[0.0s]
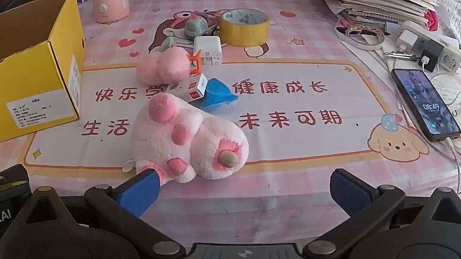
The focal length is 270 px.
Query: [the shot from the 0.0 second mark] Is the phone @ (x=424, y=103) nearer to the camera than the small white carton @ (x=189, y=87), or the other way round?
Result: the small white carton
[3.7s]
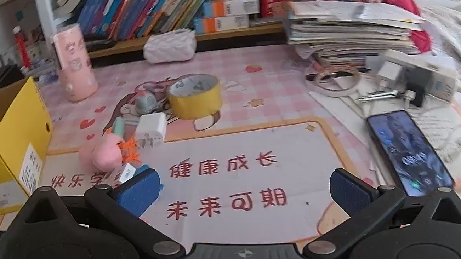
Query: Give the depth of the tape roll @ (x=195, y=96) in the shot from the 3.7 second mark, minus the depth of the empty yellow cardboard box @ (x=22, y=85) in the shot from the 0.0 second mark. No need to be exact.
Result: 0.18 meters
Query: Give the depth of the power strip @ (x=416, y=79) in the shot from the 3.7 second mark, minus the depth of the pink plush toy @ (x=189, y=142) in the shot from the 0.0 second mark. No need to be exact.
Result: 0.16 meters
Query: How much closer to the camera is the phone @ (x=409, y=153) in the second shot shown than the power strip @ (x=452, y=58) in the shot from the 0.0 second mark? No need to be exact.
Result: 0.14 meters
